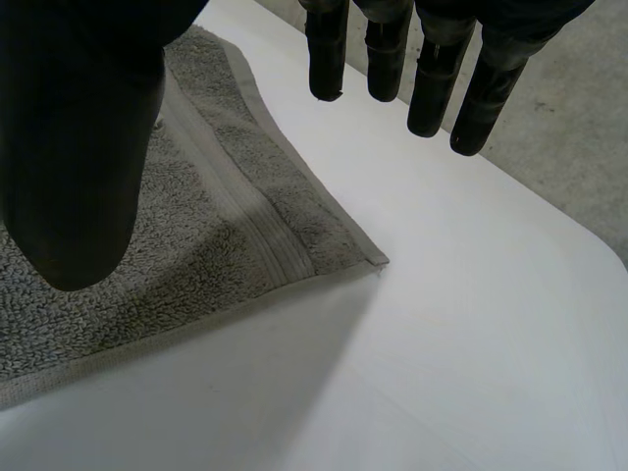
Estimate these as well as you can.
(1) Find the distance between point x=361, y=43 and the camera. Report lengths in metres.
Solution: Close to 0.637m.
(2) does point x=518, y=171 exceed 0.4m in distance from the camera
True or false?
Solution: True
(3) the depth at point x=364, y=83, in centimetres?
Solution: 61.3cm.
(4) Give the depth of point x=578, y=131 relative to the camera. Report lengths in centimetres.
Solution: The depth is 56.7cm.
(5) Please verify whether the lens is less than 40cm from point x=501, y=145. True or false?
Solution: False
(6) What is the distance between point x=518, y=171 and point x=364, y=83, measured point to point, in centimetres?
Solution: Estimated: 28.6cm.
